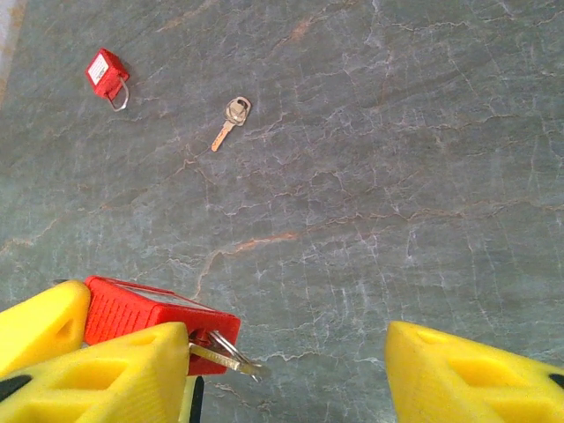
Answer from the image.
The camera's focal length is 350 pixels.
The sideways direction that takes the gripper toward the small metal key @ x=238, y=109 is left.
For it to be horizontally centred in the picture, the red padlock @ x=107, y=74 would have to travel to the right.
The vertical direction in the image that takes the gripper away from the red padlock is down.
